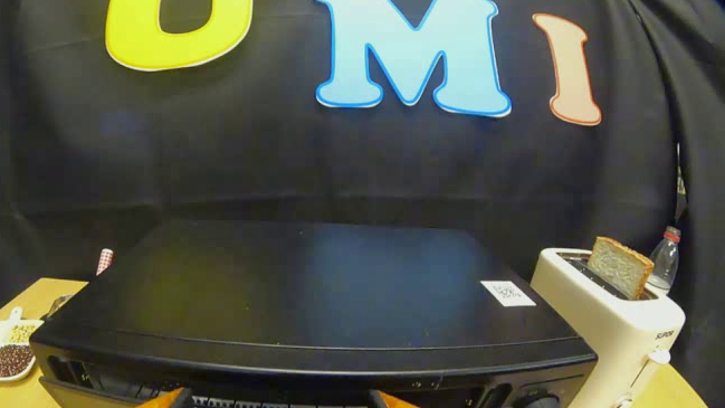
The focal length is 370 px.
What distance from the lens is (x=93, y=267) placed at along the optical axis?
0.54m

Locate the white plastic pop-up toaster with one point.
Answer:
[608, 337]

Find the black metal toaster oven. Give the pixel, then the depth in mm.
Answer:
(306,297), 202 mm

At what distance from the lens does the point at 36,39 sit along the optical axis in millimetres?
430

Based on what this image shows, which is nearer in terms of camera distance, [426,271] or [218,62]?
[426,271]

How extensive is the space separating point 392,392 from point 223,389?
0.249 feet

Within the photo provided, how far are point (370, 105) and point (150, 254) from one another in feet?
1.55

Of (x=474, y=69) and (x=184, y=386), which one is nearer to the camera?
(x=184, y=386)

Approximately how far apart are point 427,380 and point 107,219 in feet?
2.03

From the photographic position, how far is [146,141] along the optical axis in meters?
0.53

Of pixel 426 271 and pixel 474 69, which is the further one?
pixel 474 69

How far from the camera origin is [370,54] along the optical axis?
597 mm

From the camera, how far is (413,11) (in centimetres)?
59.9

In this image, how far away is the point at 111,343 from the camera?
0.423 ft

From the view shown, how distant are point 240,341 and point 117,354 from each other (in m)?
0.06

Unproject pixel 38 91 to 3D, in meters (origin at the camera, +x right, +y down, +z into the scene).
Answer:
(-0.571, -0.285, 0.455)

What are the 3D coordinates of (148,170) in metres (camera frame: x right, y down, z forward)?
(-0.354, -0.078, 0.542)

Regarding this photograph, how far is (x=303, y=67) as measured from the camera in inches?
22.75

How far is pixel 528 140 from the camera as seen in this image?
2.225 feet
